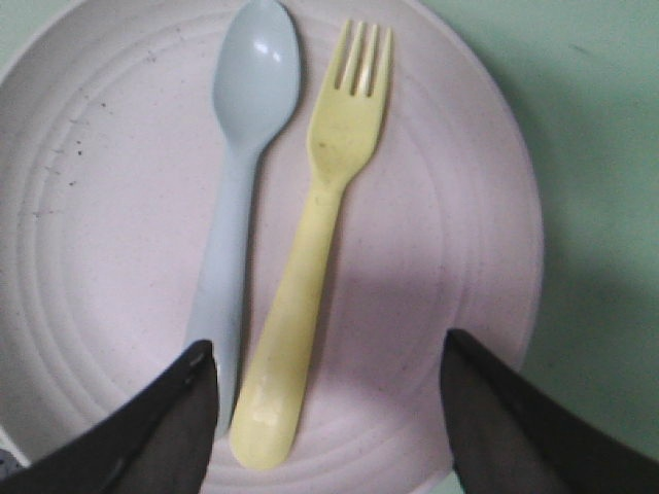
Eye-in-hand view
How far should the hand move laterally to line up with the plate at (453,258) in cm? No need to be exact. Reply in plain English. With respect to the gripper tips, the lateral displacement of the plate at (453,258) is 4 cm to the right.
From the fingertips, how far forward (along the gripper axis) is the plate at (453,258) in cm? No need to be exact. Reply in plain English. Only counting the approach direction, the plate at (453,258) is forward of the fingertip plane by 7 cm.
